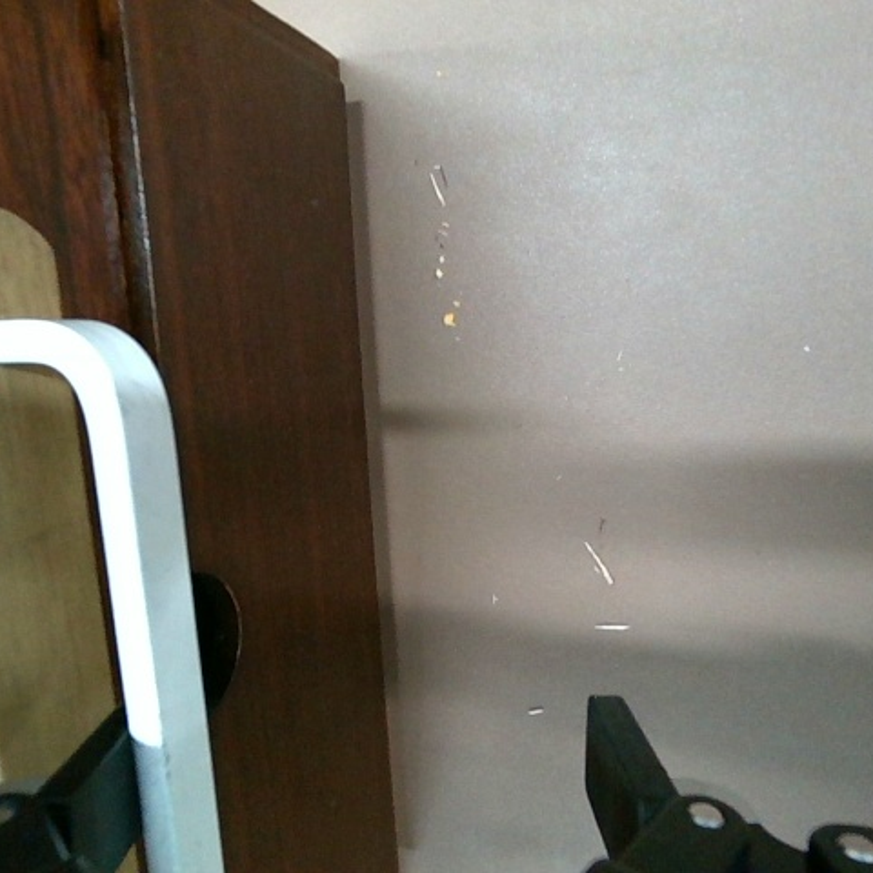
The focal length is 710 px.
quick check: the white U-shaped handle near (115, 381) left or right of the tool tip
Left.

